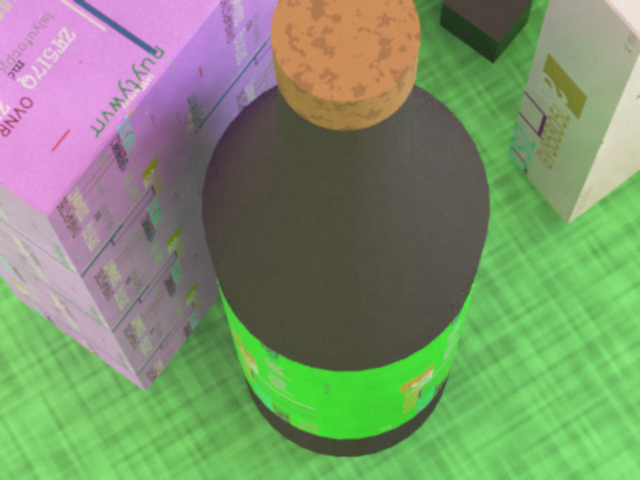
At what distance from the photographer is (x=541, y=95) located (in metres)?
0.58

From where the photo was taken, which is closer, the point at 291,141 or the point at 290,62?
the point at 290,62

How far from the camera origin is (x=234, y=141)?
0.45 m

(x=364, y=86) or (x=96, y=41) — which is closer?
(x=364, y=86)

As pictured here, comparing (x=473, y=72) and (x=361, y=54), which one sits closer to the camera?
(x=361, y=54)

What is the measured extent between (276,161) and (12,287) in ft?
0.78

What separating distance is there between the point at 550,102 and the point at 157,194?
0.15 metres

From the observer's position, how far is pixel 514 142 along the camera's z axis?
25.32 inches

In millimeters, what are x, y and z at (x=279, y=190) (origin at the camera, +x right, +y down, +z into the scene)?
(-10, -12, 417)

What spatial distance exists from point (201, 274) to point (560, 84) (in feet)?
0.45

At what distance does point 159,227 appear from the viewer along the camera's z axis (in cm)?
51.9

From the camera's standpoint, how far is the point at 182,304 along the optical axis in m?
0.60

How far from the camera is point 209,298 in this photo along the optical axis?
24.97 inches

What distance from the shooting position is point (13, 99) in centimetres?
43.4

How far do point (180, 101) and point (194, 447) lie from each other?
202 mm

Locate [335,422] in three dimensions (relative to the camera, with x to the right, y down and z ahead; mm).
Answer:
(5, 58, 562)

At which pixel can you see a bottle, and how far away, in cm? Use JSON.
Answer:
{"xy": [346, 229], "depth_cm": 41.6}

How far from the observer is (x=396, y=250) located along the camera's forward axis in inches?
16.78
